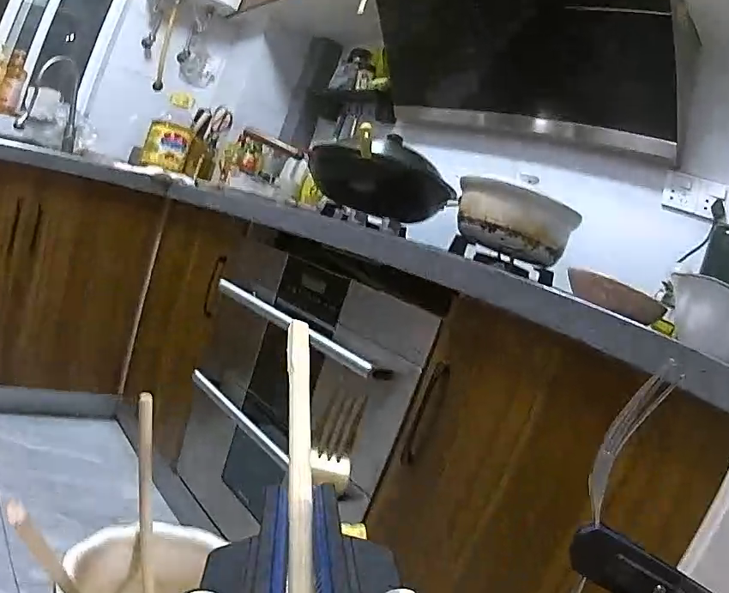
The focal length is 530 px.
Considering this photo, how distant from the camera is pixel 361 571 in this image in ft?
0.282

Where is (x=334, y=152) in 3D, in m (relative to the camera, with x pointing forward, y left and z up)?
(1.165, 0.060, 0.327)

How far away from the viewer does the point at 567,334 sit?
0.559 m

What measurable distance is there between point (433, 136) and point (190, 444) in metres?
1.114

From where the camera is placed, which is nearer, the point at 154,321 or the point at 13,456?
the point at 13,456

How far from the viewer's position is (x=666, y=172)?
40.56 inches

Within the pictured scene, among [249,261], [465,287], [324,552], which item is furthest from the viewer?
[249,261]

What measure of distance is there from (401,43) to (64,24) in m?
1.306

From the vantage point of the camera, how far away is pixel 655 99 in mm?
950

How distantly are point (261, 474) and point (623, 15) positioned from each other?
1213mm

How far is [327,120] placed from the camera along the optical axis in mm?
1899

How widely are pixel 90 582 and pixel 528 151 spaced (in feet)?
4.505

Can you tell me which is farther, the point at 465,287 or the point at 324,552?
the point at 465,287

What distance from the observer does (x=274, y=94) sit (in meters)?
1.925

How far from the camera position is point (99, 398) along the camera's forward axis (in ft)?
4.856

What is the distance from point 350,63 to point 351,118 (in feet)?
0.674

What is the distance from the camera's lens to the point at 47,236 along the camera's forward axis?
4.121ft

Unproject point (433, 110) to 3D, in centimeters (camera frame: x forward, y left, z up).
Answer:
(148.1, -21.1, 54.8)

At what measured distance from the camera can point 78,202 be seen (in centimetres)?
129.5

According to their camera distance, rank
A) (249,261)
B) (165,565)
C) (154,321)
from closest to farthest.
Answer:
(165,565)
(249,261)
(154,321)

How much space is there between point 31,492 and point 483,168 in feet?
4.709

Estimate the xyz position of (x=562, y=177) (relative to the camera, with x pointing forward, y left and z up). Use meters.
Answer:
(1.238, -0.495, 0.307)

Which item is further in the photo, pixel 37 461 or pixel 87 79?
pixel 87 79
